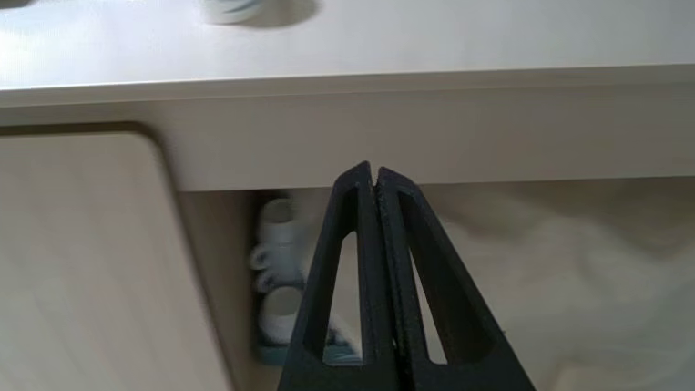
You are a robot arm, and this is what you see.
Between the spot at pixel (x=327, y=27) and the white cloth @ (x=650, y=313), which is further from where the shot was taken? Looks like the white cloth @ (x=650, y=313).
